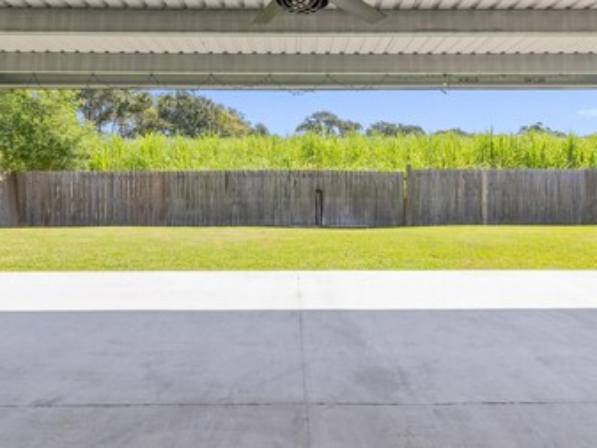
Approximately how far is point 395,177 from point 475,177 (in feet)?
6.97

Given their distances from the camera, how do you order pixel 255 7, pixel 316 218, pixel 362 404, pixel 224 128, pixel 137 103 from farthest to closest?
pixel 224 128
pixel 137 103
pixel 316 218
pixel 255 7
pixel 362 404

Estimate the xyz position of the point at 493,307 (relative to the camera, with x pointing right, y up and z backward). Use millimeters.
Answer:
(1831, -760, -4892)

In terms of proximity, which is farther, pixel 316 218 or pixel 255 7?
pixel 316 218

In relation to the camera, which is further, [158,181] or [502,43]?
[158,181]

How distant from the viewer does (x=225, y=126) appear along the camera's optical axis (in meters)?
31.8

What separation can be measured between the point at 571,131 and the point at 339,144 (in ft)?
24.0

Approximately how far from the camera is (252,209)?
44.8 ft

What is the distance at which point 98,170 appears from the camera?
15099 millimetres

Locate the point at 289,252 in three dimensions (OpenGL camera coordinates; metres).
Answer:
(-0.15, -0.45, -8.79)

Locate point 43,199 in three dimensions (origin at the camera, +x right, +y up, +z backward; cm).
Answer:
(-691, 72, -1380)

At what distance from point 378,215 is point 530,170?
4242mm

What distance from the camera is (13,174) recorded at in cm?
1380

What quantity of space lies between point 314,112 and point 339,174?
28288 mm

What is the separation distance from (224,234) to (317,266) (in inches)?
182

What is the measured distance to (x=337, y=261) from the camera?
25.8 feet

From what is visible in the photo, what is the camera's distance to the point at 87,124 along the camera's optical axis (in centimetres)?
1603

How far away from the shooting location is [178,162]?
1573 cm

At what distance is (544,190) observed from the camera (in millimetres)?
13483

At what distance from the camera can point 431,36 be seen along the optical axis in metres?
4.79

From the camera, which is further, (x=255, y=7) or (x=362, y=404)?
(x=255, y=7)

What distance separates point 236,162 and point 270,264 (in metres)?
8.65

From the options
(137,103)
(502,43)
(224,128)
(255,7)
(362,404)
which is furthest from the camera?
(224,128)
